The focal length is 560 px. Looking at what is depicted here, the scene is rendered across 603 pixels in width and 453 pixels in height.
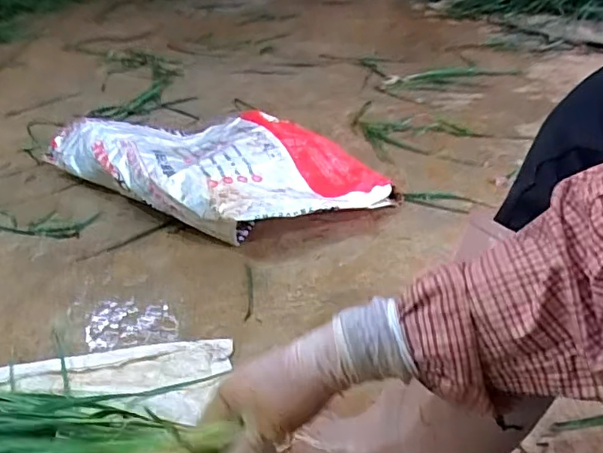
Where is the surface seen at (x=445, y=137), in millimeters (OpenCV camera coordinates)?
(377, -233, 1479)

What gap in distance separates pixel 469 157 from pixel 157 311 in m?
0.882

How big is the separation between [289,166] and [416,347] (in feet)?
2.438

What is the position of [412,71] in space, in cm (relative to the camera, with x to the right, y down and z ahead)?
(40.1, -56.1, 204.2)

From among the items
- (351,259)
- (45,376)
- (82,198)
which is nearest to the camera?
(45,376)

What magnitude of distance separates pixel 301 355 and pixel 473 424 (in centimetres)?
17.2

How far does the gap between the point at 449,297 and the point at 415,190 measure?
2.794ft

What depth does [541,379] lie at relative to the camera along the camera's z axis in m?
0.374

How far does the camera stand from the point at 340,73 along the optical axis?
2021mm

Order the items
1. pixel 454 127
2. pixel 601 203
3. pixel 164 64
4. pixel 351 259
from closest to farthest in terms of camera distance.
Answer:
pixel 601 203, pixel 351 259, pixel 454 127, pixel 164 64

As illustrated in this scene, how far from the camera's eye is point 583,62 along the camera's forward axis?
2157 millimetres

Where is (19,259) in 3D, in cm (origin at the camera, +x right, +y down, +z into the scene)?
(-49.5, 5.7, 98.8)

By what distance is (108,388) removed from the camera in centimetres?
70.6

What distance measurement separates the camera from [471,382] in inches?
15.14

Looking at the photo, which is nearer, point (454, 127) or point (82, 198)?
point (82, 198)

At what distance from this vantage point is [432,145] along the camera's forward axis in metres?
1.443

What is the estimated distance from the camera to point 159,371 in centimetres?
74.6

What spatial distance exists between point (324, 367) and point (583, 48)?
7.600ft

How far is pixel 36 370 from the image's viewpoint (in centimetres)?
74.8

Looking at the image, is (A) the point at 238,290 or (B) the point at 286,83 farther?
(B) the point at 286,83

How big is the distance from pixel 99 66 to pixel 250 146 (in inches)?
45.70

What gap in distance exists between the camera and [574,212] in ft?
1.198
